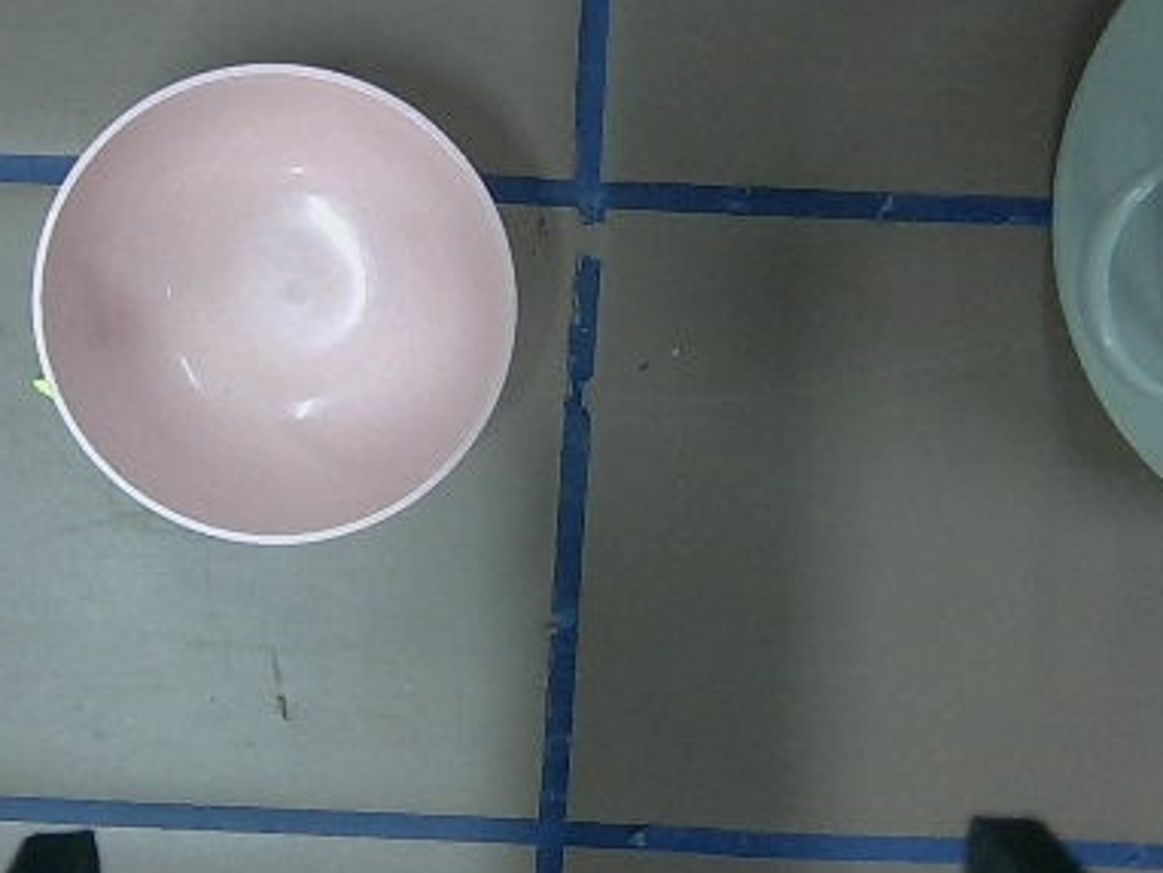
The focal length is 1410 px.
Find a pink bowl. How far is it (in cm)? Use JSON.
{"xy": [272, 275], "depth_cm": 49.5}
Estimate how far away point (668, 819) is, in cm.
52.8
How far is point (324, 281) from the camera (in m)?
0.495
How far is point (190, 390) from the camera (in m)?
0.493
